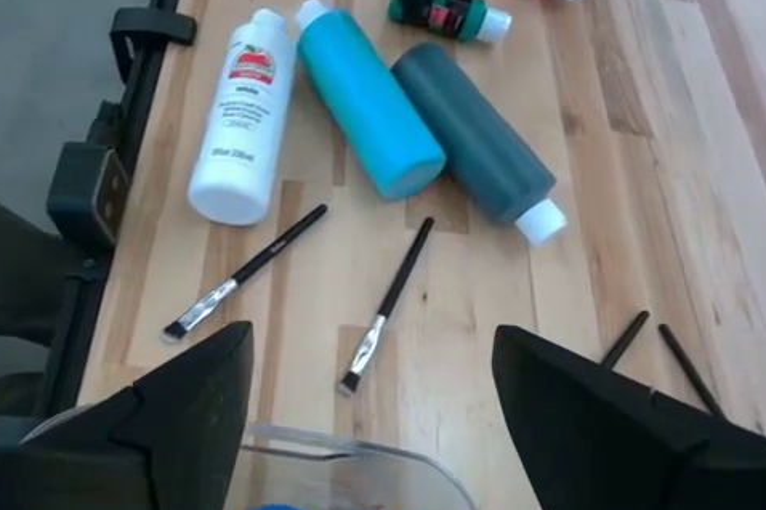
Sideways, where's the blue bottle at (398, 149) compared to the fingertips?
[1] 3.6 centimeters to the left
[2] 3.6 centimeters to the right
2
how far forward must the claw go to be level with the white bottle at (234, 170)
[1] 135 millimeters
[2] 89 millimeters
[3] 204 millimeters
3
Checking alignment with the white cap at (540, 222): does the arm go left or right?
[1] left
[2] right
2
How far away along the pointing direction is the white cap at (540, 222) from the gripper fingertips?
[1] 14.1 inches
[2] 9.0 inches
2
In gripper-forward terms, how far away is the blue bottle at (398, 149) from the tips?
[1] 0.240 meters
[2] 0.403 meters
1
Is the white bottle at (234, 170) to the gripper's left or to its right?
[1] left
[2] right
1
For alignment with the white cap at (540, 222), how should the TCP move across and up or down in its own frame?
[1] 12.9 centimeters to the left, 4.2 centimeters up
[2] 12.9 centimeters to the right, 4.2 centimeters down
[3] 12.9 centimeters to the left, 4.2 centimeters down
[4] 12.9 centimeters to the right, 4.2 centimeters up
2
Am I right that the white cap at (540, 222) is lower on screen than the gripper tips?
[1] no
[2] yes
1
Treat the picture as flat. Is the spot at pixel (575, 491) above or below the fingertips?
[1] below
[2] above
1
